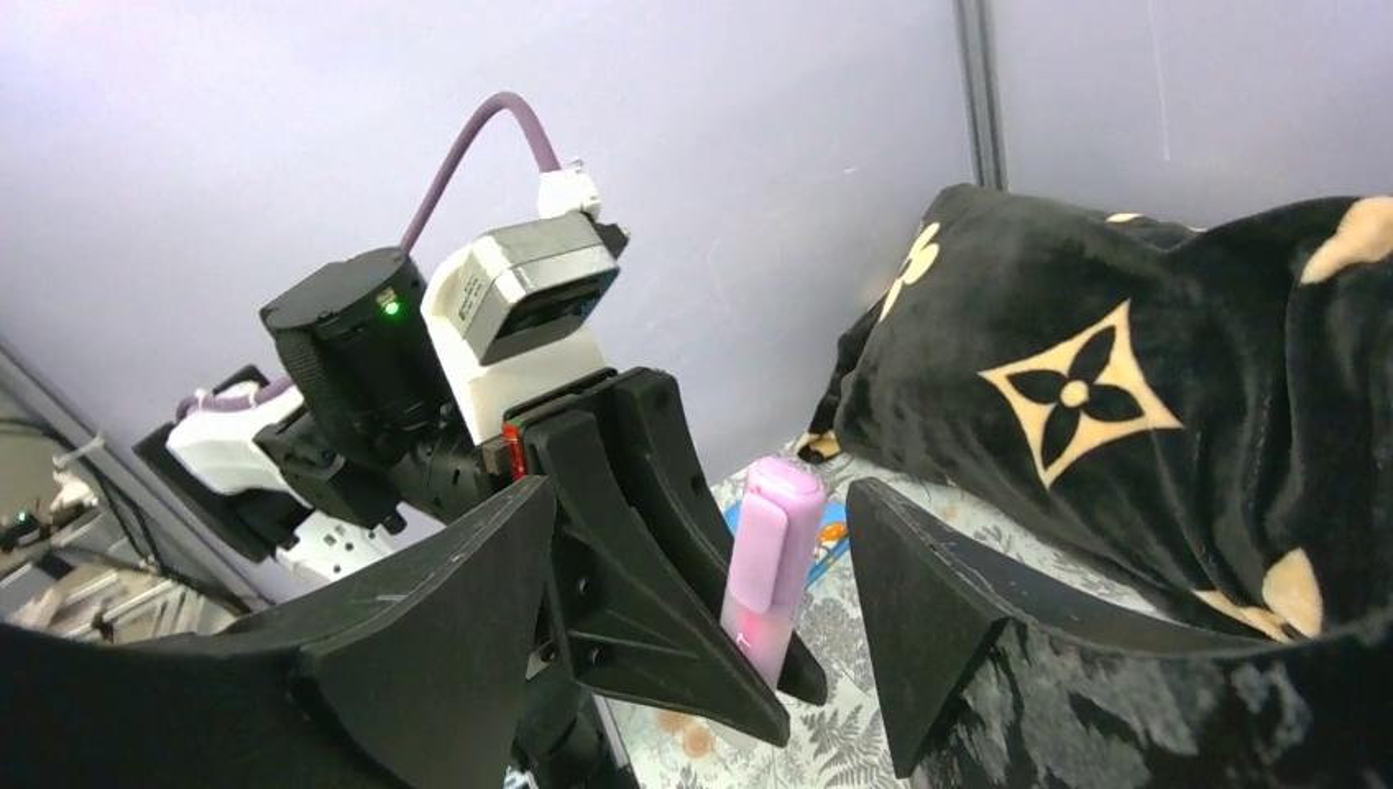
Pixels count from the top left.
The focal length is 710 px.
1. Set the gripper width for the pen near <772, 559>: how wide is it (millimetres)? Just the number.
22
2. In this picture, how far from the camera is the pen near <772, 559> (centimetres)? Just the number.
19.4
